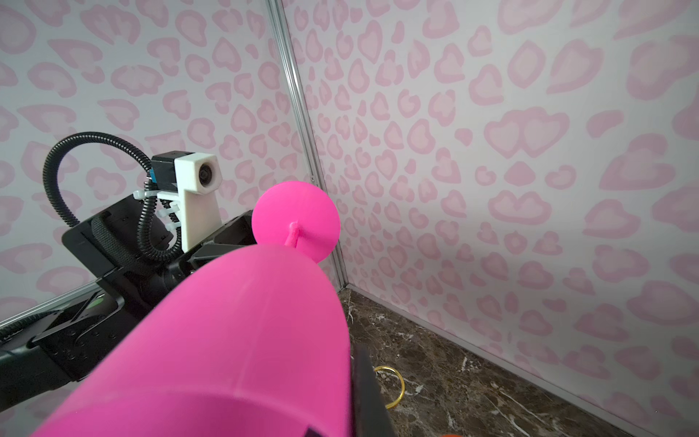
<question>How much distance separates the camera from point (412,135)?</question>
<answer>22.6 in.</answer>
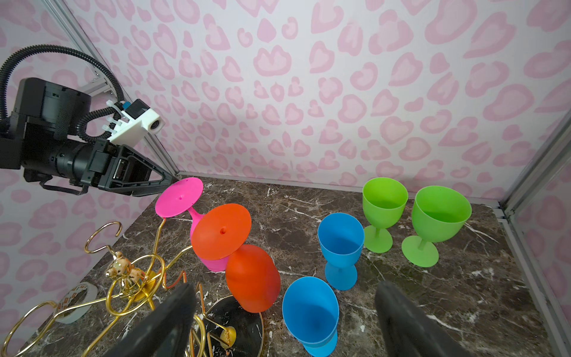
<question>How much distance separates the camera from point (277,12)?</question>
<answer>17.0 in.</answer>
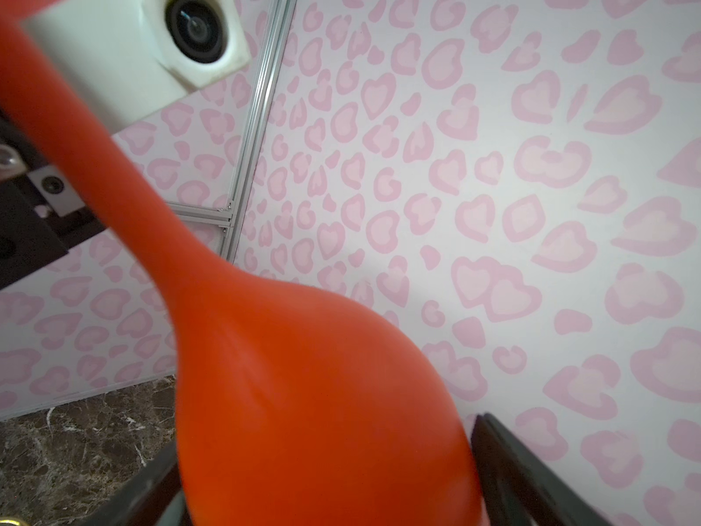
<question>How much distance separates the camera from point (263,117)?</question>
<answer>27.3 in.</answer>
